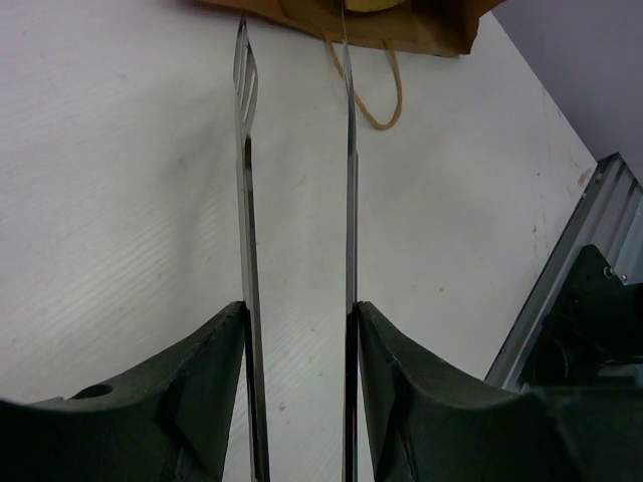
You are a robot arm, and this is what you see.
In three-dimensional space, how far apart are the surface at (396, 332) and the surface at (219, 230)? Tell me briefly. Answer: approx 0.16 m
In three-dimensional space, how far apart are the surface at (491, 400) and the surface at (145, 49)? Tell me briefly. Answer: approx 0.28 m
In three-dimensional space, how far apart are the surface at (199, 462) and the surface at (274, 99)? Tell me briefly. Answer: approx 0.26 m
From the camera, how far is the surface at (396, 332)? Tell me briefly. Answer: 0.11 m from the camera.
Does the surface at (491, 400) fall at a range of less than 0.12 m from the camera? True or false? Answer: True.
